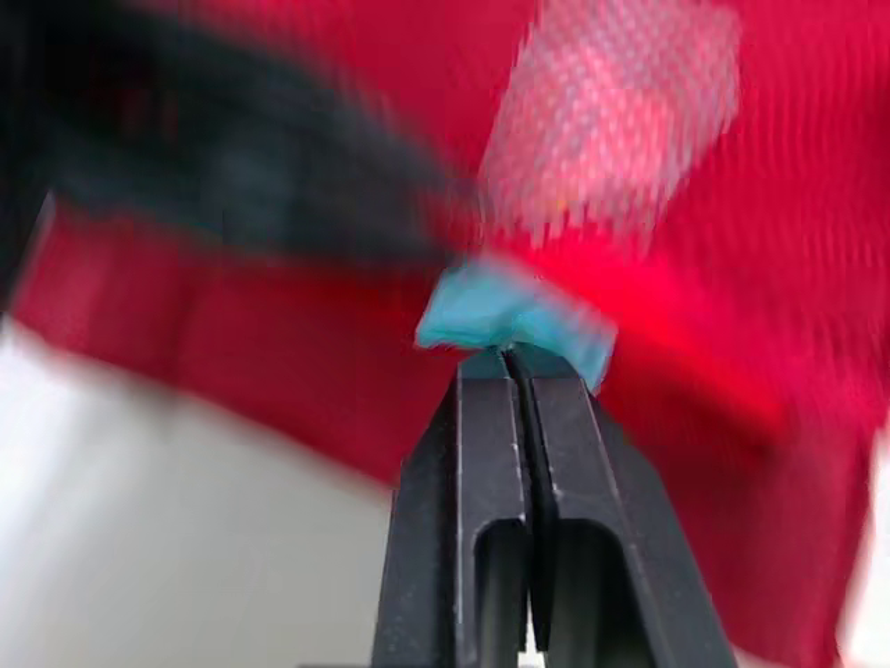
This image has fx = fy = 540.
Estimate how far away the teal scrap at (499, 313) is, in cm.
9.1
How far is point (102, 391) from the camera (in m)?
0.125
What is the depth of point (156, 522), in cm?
11.6
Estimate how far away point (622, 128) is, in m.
0.114
